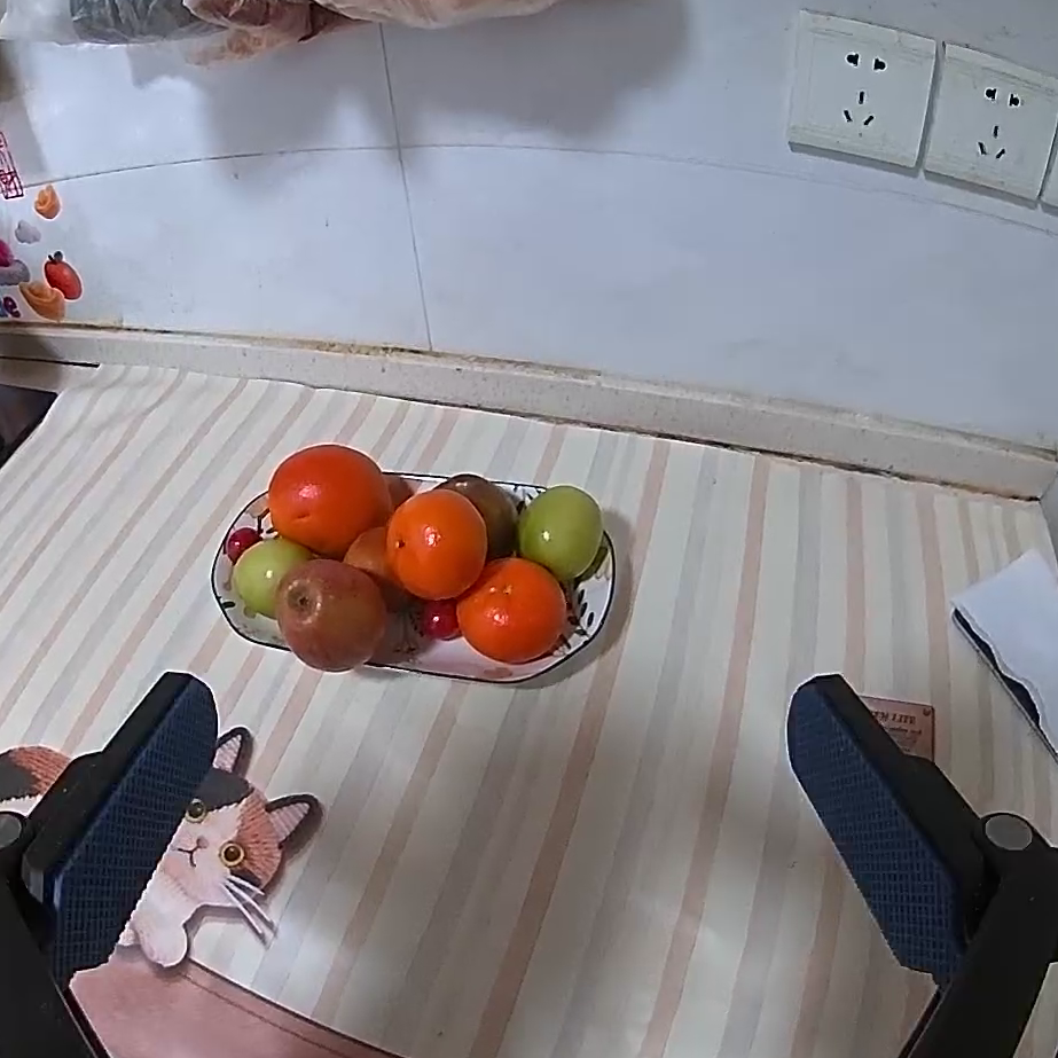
Q: Can you tell whether the red apple located at (329, 609) is broader than 0.05 m? Yes or no?
A: yes
Q: Estimate the real-world distance between the patterned plate located at (590, 598) and the red apple located at (329, 609).
A: About 0.167 m, straight-line.
